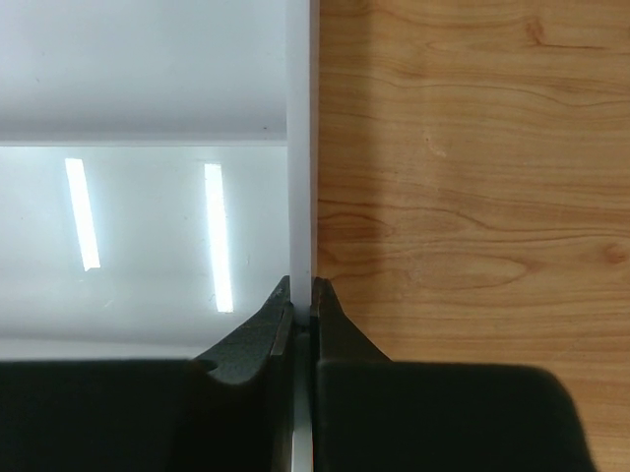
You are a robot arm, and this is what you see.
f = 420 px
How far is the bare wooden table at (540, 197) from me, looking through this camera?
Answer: Roughly 14.6 centimeters from the viewpoint.
